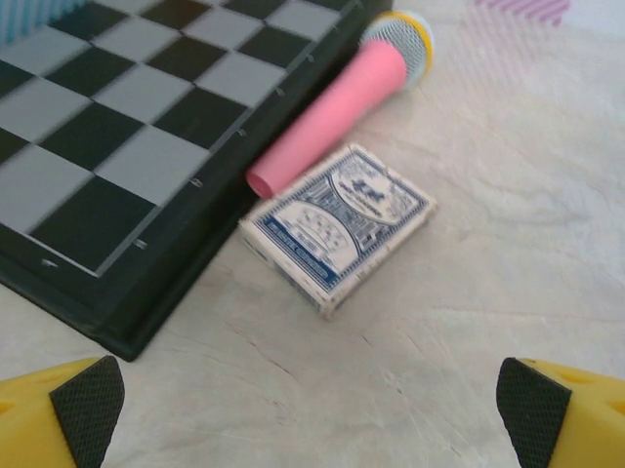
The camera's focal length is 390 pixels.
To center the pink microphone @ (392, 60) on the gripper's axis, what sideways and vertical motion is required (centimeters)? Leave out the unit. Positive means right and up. (5.5, 6.6)
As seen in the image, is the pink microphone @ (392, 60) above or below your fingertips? above
